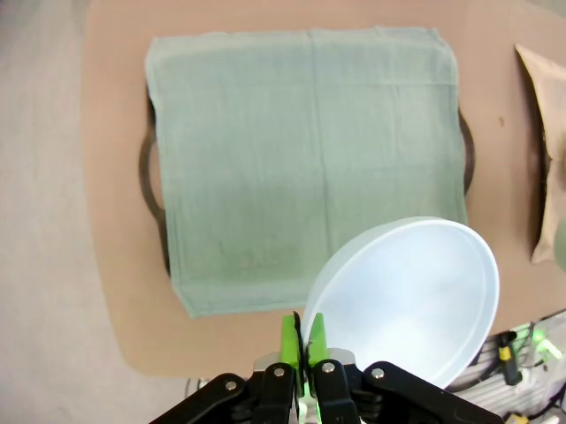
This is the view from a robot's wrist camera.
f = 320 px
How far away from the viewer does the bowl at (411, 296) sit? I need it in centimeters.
16.3
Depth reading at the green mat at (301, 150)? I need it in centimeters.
38.2
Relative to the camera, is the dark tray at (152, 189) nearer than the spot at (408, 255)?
no
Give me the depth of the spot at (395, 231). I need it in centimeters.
13.4
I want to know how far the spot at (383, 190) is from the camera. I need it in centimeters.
40.6
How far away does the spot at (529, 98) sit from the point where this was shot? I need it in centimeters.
42.7
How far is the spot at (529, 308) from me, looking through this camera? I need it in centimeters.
49.0
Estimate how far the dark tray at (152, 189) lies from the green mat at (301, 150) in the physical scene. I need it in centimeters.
18.9
